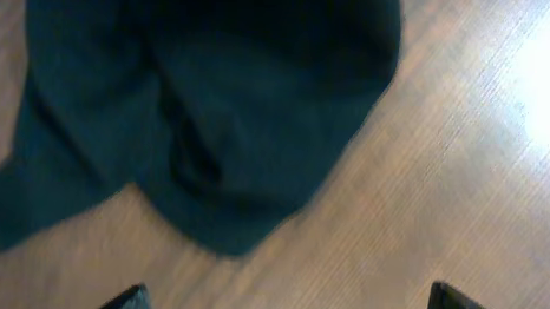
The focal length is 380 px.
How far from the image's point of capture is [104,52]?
188 mm

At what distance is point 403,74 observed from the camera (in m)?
0.17

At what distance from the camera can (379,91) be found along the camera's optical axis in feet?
0.57

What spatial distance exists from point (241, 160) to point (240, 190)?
14mm

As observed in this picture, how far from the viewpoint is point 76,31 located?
18.9cm

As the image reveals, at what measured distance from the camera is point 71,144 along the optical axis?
0.623 feet

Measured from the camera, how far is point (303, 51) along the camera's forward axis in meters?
0.18

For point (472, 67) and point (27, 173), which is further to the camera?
point (27, 173)

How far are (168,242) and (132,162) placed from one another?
4.2cm

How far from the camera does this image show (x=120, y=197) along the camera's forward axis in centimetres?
18.9

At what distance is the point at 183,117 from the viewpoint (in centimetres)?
18.4

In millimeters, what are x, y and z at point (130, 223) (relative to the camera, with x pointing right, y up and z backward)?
(-70, -34, -189)

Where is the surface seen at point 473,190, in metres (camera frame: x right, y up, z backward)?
(0.091, -0.017, -0.171)

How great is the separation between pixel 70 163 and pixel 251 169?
0.09m

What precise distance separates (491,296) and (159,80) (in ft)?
0.61

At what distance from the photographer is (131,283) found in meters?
0.19

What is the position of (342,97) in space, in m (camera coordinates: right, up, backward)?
(0.031, 0.026, -0.175)

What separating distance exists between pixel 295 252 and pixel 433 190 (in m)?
0.07

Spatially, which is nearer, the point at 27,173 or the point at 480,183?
the point at 480,183

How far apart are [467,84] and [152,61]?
14.7cm
